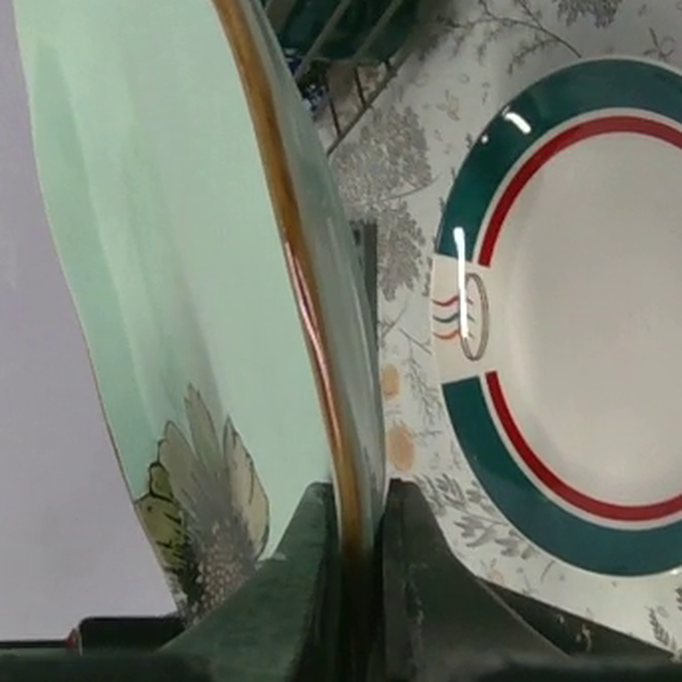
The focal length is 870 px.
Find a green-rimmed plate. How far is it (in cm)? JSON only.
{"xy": [625, 284], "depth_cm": 34.5}
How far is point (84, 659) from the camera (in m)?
0.03
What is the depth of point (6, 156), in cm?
74.5
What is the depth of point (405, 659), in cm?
7.5
